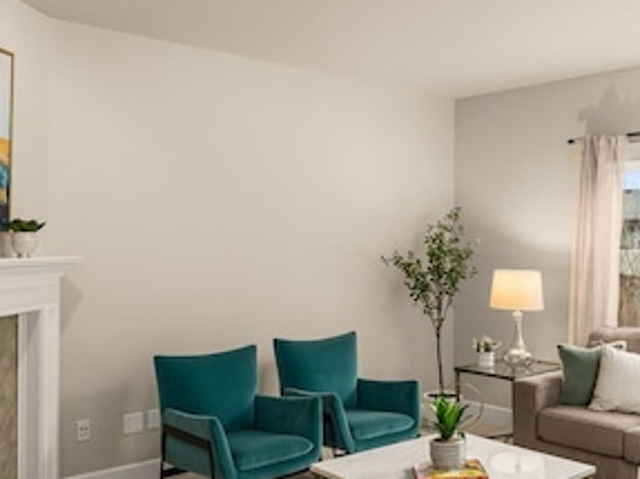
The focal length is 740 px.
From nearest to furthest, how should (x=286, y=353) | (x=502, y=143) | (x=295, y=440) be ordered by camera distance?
(x=295, y=440) → (x=286, y=353) → (x=502, y=143)

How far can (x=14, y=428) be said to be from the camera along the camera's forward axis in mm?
4026

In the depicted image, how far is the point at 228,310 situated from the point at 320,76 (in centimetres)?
179

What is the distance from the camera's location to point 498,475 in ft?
10.0

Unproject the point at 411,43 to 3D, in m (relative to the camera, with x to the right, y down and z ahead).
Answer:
(0.57, -1.20, 4.52)

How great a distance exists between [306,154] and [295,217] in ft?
1.49

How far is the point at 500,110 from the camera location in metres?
5.82

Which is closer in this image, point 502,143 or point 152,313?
point 152,313

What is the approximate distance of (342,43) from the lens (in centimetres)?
459

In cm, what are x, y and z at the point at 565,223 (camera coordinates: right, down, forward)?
(184, -12, 534)

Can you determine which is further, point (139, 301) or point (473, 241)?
point (473, 241)

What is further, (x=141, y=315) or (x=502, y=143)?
(x=502, y=143)

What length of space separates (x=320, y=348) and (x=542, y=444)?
59.2 inches

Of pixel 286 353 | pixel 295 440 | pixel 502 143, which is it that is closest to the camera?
pixel 295 440

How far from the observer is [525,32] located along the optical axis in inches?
165

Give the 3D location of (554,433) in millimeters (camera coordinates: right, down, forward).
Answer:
(1369, 1137, 4177)

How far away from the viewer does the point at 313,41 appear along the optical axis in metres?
4.56

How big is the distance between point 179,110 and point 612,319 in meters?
3.18

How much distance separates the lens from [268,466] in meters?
3.83

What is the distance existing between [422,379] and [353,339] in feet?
4.54

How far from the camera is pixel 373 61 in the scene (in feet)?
16.5

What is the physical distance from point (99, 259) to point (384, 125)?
7.83 feet

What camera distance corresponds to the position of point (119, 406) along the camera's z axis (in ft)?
15.0
